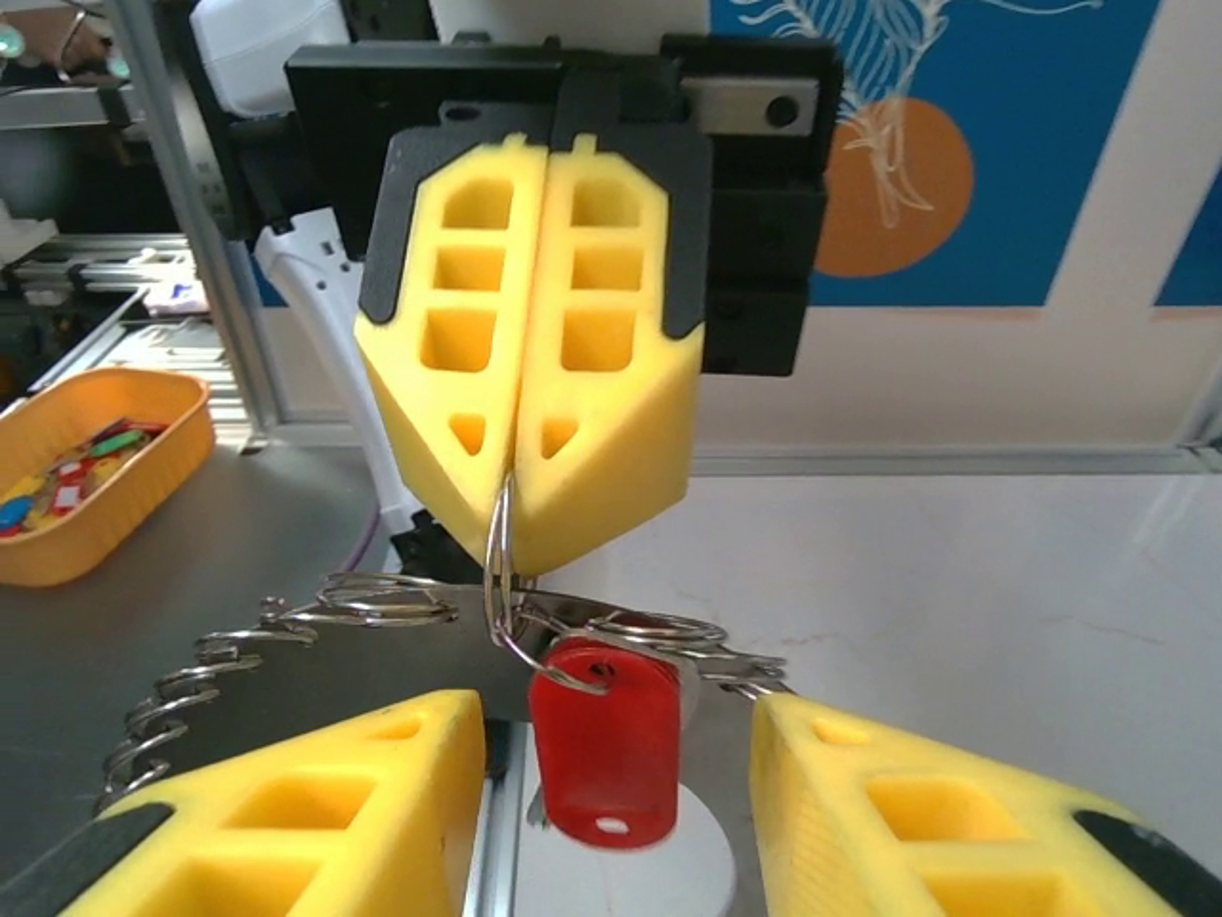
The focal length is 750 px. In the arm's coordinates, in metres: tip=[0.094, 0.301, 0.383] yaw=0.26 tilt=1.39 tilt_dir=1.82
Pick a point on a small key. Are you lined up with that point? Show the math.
Small key: pixel (604, 742)
Where the gripper would land if lowered straight down: (614, 794)
Error right in the picture ≈ -0.002 m
Error up in the picture ≈ 0.005 m
Picture right, in the arm's axes = (cos(yaw), sin(yaw)) = (cos(0.26), sin(0.26)) = (0.966, 0.257)
Picture up, in the arm's axes = (-sin(yaw), cos(yaw)) = (-0.257, 0.966)
Move = error right * picture right + error up * picture up = -0.002 * (0.966, 0.257) + 0.005 * (-0.257, 0.966) = (-0.003, 0.004) m
New position = tip + move = (0.094, 0.301) + (-0.003, 0.004) = (0.091, 0.305) m
Length of the move = sqrt((-0.003)^2 + 0.004^2) = 0.005 m
Lined up (within 0.02 m)? 0.005 < 0.02, so yes
